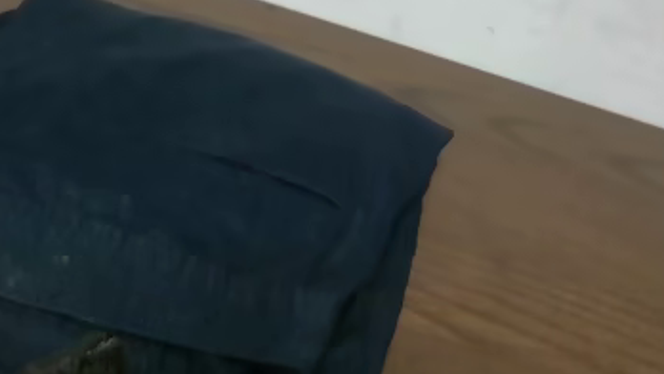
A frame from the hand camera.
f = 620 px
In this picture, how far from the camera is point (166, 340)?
That's 25.4 centimeters.
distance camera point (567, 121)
53.3 centimeters or so.
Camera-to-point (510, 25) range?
54.5 centimeters.
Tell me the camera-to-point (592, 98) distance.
The depth is 56.6 centimeters.
